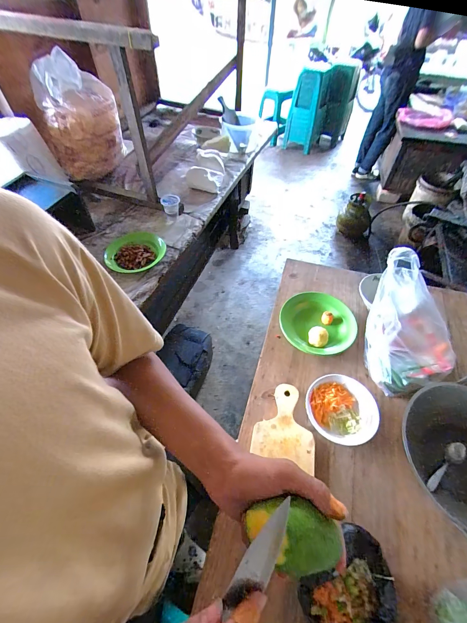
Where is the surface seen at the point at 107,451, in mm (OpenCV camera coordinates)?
(-108, 119, 239)

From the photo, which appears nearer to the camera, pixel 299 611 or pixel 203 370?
pixel 299 611

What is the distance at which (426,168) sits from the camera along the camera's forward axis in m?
2.164

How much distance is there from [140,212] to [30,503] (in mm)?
1246

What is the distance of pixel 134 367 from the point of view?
0.384 metres

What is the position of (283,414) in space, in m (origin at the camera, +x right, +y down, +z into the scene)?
(0.120, 0.248, 0.678)

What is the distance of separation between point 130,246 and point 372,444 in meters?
1.014

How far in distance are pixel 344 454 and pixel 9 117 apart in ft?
5.294

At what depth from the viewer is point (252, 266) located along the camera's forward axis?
2190 millimetres

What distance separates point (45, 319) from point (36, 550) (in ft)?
0.482

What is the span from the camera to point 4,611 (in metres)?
0.159

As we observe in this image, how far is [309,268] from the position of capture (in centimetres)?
100.1

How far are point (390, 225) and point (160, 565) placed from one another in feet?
9.095

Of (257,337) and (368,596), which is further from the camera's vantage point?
(257,337)

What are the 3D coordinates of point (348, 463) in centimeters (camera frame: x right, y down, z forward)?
(25.3, 33.5, 61.9)

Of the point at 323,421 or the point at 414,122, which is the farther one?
the point at 414,122

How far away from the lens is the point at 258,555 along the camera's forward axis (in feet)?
0.771

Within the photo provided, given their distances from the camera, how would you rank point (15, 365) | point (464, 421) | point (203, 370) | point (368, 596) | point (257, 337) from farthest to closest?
point (257, 337) > point (203, 370) > point (464, 421) > point (368, 596) > point (15, 365)

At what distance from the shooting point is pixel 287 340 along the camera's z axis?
808 mm

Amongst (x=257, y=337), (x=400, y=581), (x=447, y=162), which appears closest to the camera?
(x=400, y=581)

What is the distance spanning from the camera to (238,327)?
178.6 centimetres

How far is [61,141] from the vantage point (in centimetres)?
122.2

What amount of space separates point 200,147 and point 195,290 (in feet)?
2.788
